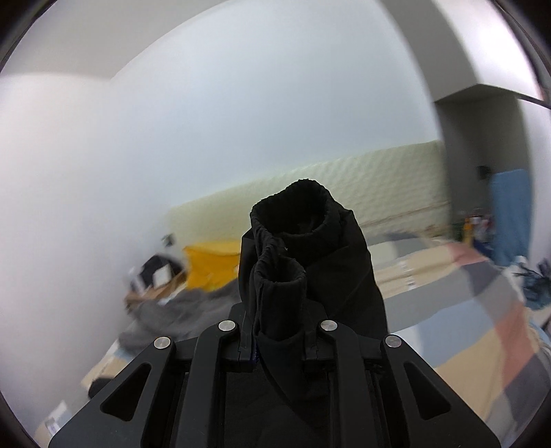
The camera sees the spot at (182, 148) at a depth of 1.210 m.
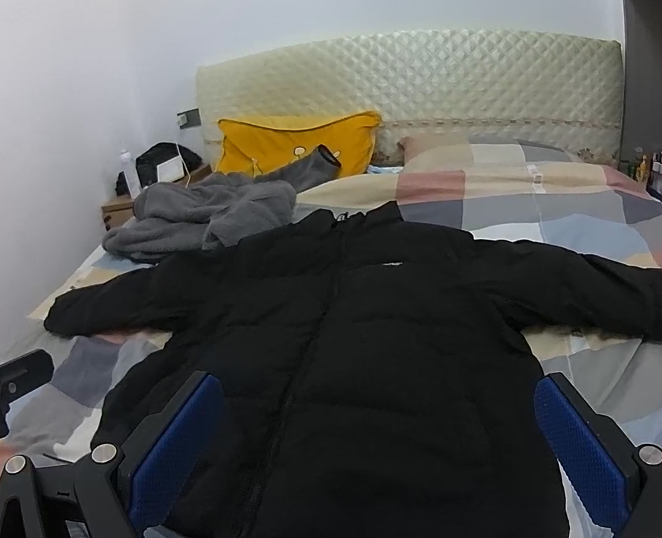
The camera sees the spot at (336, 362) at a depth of 0.418 m.
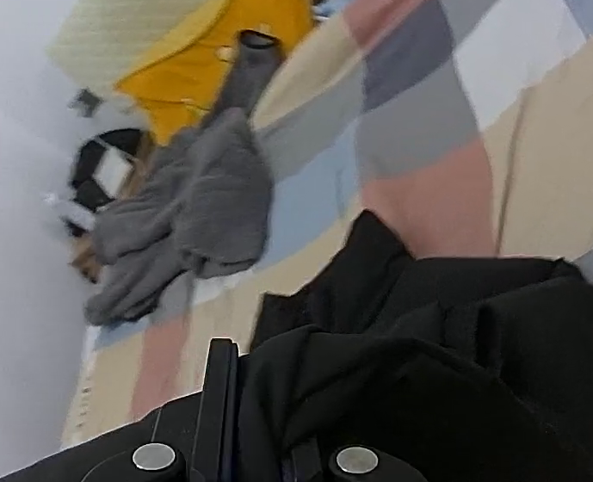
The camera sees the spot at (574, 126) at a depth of 0.474 m.
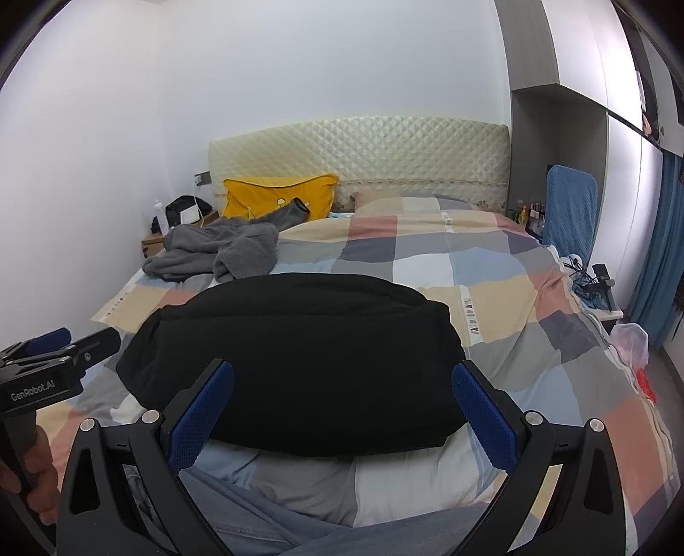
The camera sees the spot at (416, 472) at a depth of 0.292 m.
